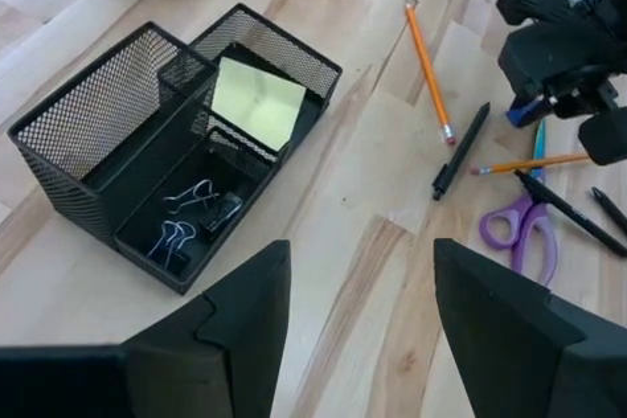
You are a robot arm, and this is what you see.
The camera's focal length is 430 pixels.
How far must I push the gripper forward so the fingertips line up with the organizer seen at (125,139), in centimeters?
20.3 cm
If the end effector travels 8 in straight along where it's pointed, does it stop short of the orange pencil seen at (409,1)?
yes
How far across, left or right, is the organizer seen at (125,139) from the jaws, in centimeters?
15.5 cm left
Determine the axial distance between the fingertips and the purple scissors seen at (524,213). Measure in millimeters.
229 mm
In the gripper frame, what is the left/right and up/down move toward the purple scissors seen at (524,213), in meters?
0.156 m right, then 0.090 m down
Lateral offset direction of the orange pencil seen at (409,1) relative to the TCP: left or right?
right
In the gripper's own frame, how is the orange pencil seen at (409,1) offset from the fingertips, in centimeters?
7.5 cm right, then 8.1 cm up, then 37.3 cm forward
